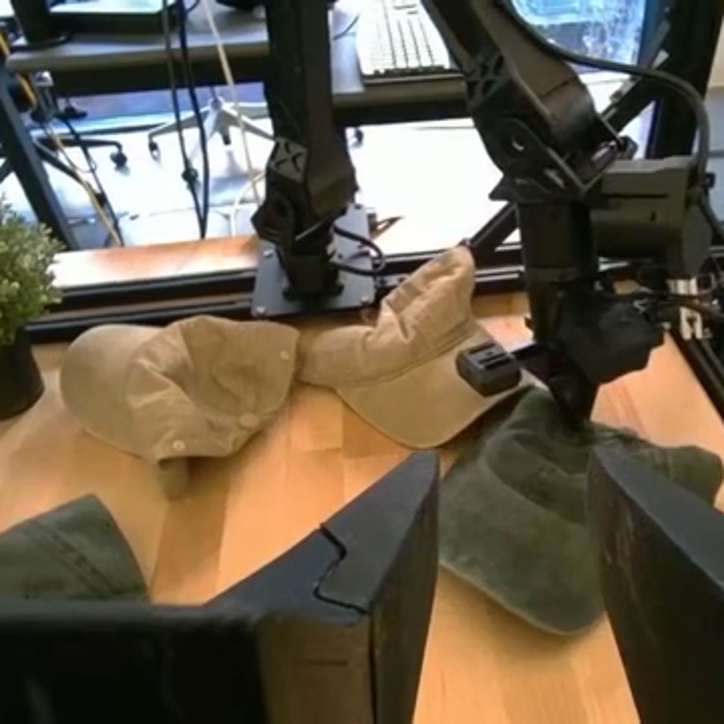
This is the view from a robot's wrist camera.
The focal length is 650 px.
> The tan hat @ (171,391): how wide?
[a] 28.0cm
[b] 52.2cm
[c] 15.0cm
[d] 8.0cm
c
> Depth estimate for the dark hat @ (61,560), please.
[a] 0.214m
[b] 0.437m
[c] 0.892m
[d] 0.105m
b
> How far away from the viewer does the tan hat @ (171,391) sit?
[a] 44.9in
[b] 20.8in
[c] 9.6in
b
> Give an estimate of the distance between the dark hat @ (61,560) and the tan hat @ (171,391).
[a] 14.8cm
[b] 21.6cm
a
